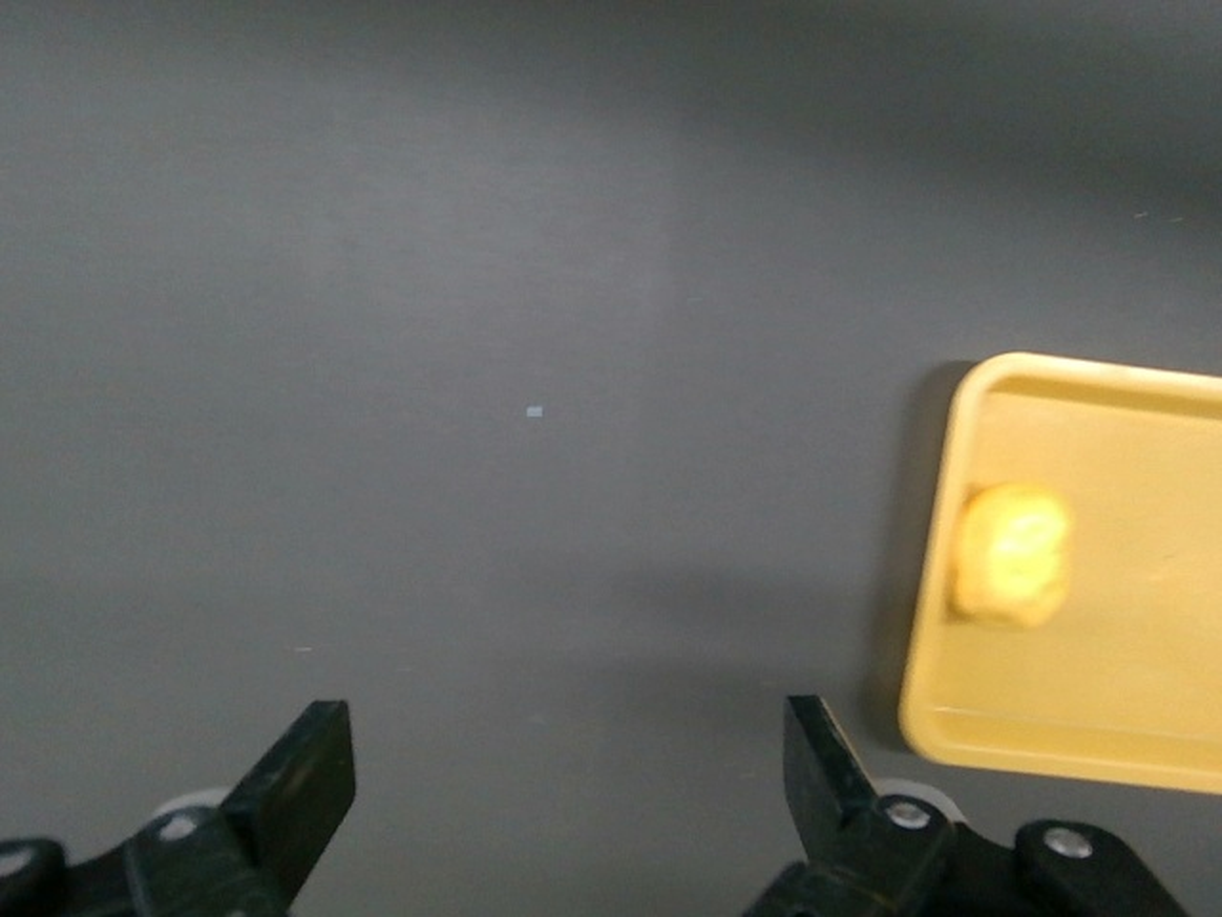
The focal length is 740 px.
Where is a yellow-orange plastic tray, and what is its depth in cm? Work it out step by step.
Position in the image: (1104, 692)
Edge pixels: (1058, 775), (1102, 363)
Span in pixels = sqrt((1102 - 1058)^2 + (775 - 363)^2) = 414 px
Physical span: about 26.5 cm
Distance from the camera = focal length * physical span / span in pixels = 740 * 26.5 / 414 = 47.4 cm
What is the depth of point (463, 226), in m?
0.460
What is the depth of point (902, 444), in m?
0.479
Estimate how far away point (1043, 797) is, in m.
0.509
